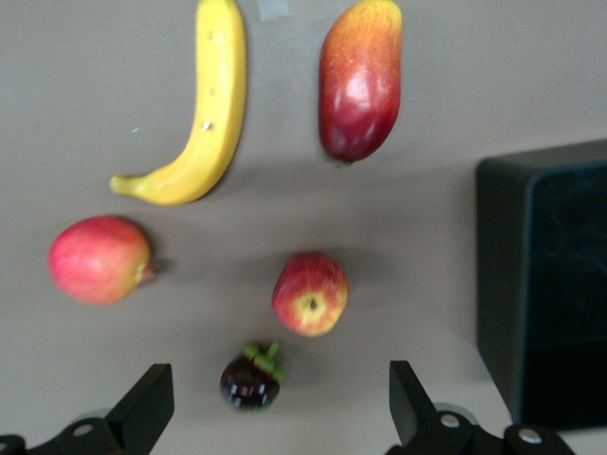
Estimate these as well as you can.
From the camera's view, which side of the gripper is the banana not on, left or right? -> Right
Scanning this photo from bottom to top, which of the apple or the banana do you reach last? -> The banana
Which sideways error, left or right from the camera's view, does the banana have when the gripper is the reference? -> Left
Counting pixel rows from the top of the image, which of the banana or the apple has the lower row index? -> The banana
